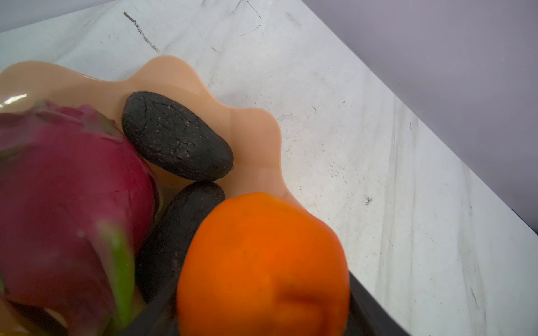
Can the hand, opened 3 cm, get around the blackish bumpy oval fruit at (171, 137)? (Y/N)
N

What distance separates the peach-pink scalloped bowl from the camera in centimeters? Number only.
15

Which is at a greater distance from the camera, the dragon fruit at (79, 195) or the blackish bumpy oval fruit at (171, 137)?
blackish bumpy oval fruit

